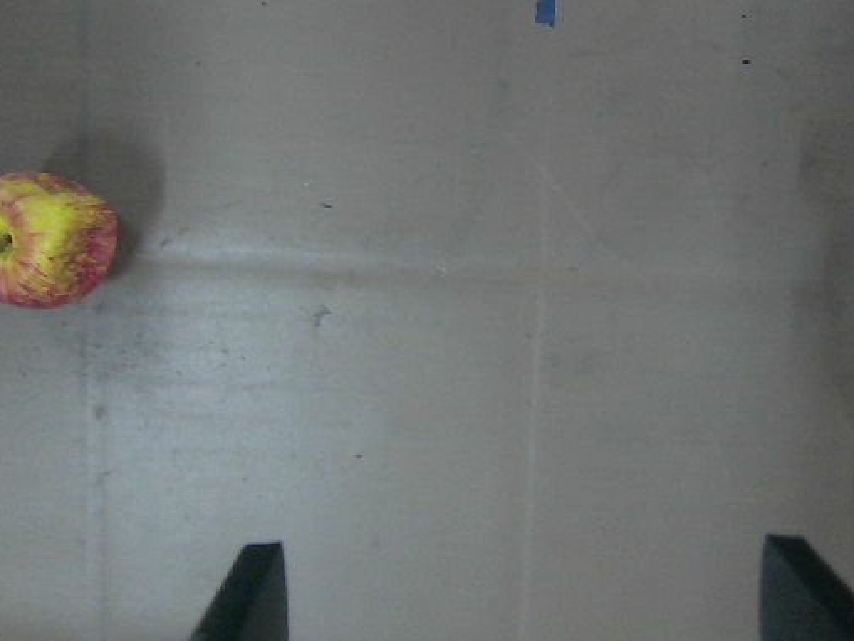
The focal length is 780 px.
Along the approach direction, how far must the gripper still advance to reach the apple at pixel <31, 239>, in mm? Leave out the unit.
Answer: 210
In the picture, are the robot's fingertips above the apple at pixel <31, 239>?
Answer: no
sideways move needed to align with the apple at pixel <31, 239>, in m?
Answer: 0.216 to the left
